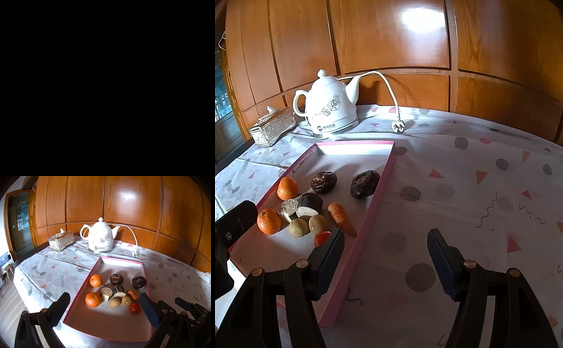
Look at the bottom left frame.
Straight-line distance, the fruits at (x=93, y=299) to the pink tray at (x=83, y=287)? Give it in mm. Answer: approximately 60 mm
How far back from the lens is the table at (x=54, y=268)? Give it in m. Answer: approximately 0.324 m
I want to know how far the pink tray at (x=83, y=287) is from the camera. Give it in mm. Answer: approximately 220 mm
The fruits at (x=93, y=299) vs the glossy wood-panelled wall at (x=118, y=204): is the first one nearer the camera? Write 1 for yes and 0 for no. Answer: 1
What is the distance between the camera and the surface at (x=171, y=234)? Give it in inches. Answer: approximately 15.8 in
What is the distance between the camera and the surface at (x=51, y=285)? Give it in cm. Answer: approximately 23.7 cm
